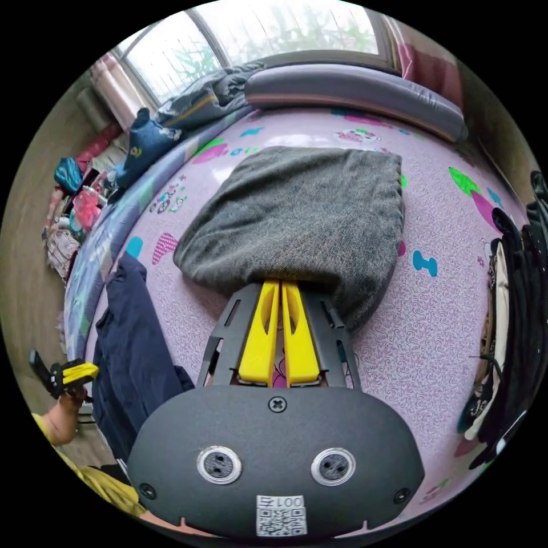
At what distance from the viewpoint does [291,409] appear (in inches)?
1.66

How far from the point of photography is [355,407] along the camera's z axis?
0.133 feet

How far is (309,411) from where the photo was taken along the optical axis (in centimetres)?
4.1

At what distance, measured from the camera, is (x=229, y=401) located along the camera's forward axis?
0.043m
